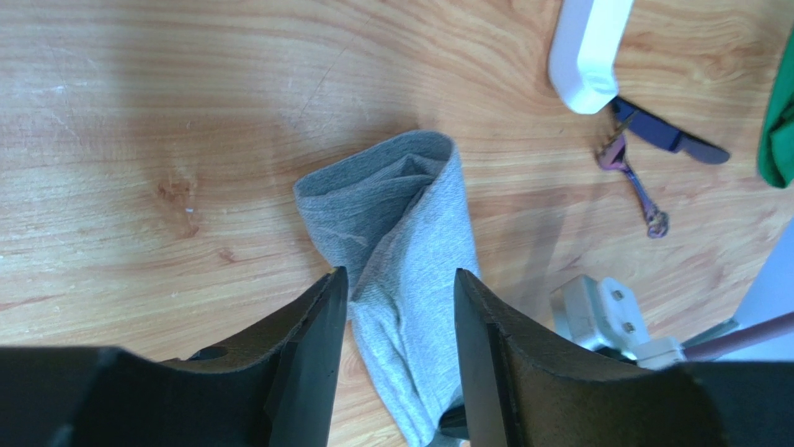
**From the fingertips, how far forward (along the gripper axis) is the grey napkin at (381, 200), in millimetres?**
38 millimeters

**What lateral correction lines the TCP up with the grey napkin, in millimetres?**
9 millimeters to the left

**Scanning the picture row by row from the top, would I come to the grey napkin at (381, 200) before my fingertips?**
yes

